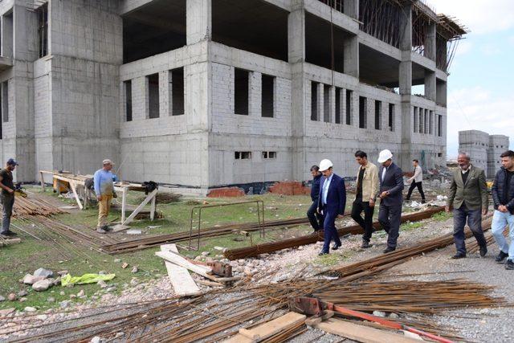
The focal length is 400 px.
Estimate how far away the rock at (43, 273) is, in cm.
652.3
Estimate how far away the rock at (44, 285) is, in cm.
606.6
